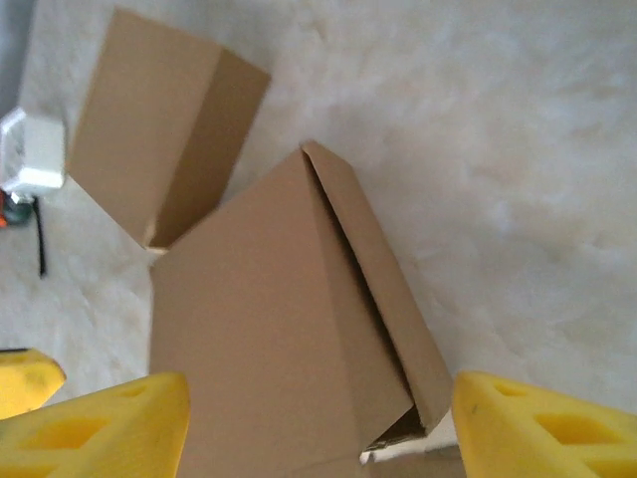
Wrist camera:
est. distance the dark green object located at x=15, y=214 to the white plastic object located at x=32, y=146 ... 10.6 centimeters
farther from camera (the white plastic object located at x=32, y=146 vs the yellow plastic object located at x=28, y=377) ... The white plastic object
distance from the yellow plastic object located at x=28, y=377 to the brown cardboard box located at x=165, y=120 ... 18.9 centimeters
